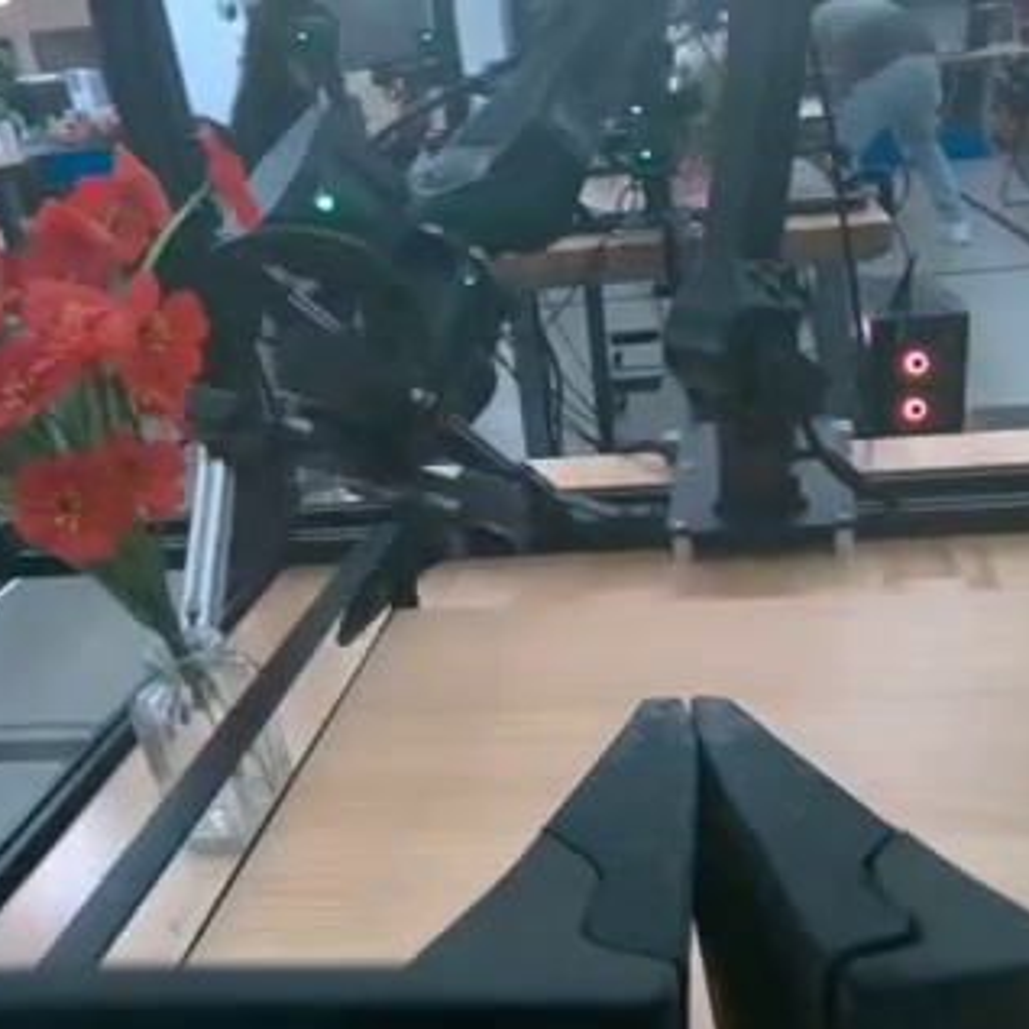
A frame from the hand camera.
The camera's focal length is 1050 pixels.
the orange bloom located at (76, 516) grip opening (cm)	3.7
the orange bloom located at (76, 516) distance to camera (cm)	34.0
